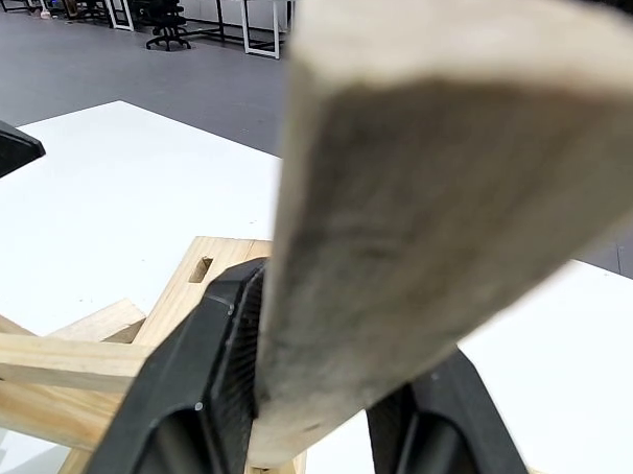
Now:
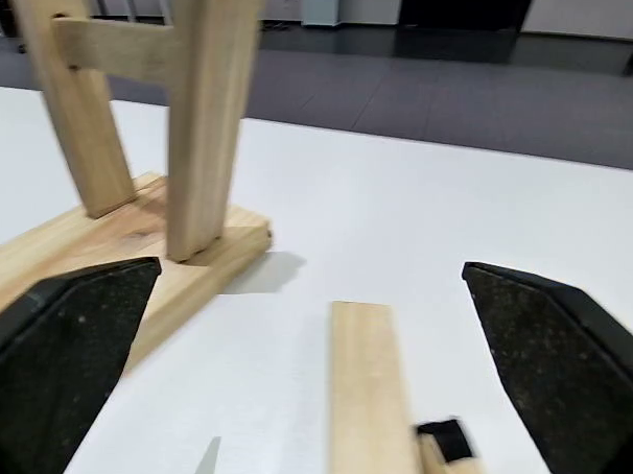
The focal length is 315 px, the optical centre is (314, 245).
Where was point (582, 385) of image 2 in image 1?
on the gripper
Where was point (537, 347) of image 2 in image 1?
on the gripper
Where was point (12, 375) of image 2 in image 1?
on the gripper
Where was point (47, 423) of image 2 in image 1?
on the gripper
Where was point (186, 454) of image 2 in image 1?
out of view
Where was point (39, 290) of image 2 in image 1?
on the gripper
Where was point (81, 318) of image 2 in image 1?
on the gripper
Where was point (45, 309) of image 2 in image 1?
on the gripper
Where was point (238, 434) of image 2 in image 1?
out of view
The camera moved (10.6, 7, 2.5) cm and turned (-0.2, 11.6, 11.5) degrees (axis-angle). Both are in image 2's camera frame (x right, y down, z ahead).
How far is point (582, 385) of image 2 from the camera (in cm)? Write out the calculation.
Match in image 1: it moves with the camera, so can't triangulate
Depth by eye: about 5.7 cm
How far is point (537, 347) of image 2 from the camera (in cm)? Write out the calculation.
Match in image 1: it moves with the camera, so can't triangulate
Depth by eye: about 6.7 cm
